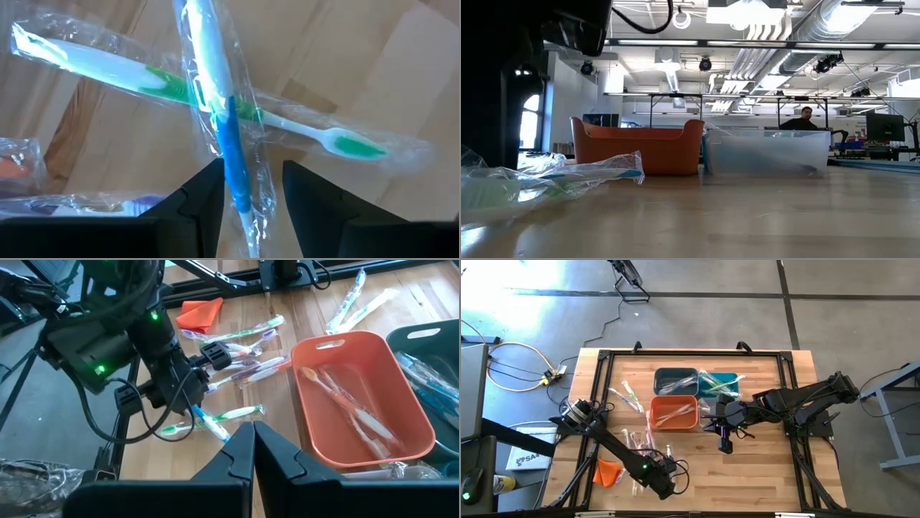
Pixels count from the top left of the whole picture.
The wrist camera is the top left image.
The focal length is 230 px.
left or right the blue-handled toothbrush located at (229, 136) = left
